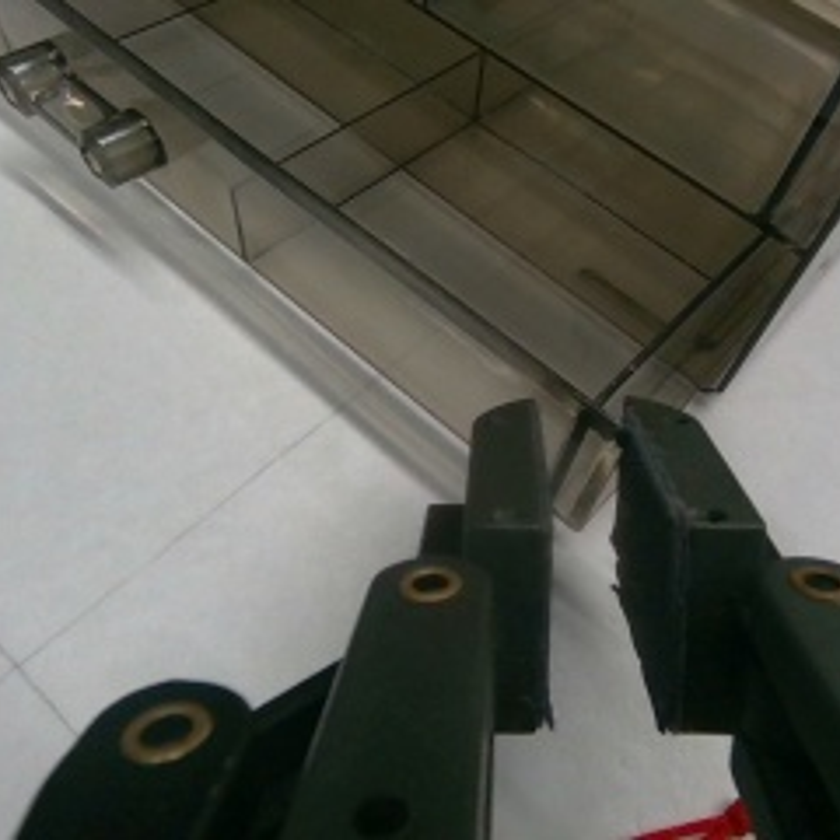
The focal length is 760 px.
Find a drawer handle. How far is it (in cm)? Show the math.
Position in the image: (138, 155)
Endpoints: (12, 54), (148, 170)
Apparent span = sqrt((148 - 12)^2 + (170 - 54)^2) = 179 px
True span: about 3.1 cm
Distance = focal length * true span / apparent span = 760 * 3.1 / 179 = 13.2 cm
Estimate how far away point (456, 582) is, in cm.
6.8
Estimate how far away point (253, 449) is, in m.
0.125
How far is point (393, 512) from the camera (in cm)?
12.3
